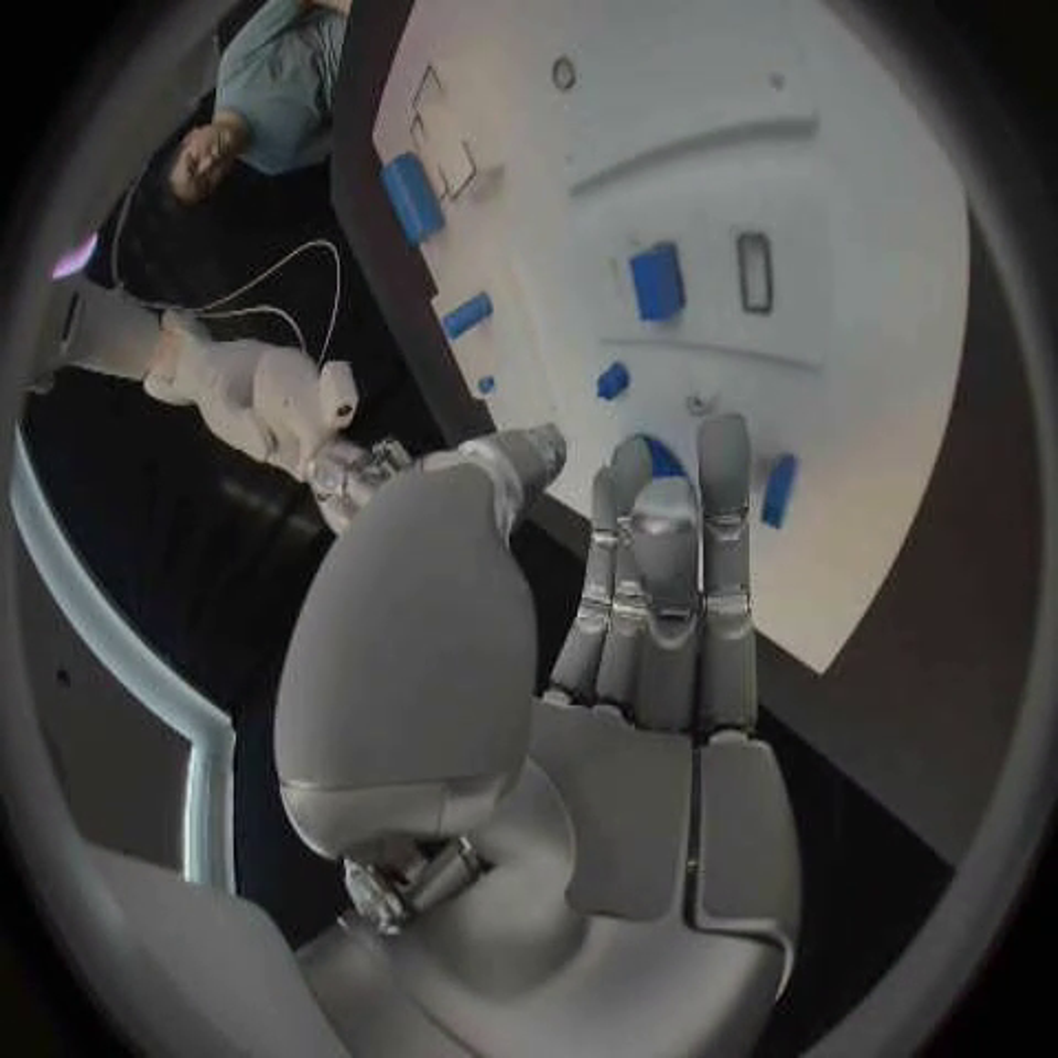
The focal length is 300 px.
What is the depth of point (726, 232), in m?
0.07
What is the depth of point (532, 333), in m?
0.20
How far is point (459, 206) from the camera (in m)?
0.17
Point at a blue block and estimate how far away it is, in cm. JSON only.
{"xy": [655, 274], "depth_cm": 9.0}
